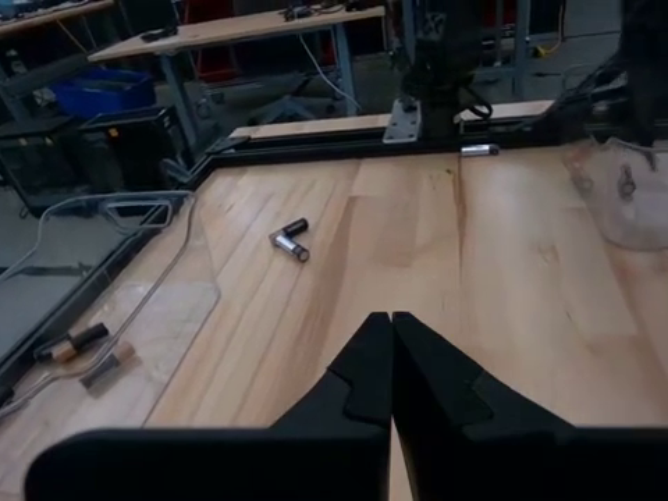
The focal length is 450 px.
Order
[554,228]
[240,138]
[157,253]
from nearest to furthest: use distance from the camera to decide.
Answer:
[554,228] < [157,253] < [240,138]

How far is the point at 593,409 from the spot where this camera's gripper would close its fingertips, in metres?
0.26

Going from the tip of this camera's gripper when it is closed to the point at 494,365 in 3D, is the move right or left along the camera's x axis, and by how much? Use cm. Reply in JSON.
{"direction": "right", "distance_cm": 11.0}

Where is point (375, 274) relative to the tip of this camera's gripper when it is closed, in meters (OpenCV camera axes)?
(0.029, 0.004, 0.344)

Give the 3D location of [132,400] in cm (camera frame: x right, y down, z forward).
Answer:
(-16.5, 12.3, 37.1)

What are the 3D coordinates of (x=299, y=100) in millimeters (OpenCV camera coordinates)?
(-251, -1114, 3372)

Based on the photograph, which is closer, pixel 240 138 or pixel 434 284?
pixel 434 284

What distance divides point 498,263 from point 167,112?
2.43m

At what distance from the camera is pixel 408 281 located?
17.19 inches

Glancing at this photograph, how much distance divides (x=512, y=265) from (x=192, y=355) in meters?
0.31

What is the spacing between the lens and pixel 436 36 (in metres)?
0.56

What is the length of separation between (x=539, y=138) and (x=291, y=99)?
2969mm

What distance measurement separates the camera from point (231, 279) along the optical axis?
0.49 m

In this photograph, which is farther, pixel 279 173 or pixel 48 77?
pixel 48 77

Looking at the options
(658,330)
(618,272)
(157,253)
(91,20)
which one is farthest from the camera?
(91,20)

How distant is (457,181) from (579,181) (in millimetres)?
144

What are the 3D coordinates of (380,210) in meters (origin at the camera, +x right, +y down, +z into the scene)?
(0.058, -0.049, 0.553)

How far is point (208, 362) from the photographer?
15.49 inches

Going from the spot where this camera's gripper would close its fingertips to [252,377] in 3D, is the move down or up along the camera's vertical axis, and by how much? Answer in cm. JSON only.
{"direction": "down", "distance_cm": 8.4}

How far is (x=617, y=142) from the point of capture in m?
0.39

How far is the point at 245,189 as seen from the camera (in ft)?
2.18

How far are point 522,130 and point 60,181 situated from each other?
9.347ft

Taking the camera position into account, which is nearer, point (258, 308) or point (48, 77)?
point (258, 308)

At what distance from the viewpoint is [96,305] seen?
49.0cm

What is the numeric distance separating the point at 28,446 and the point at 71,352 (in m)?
0.09

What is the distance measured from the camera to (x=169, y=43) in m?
2.87

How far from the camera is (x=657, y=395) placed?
29.3 cm
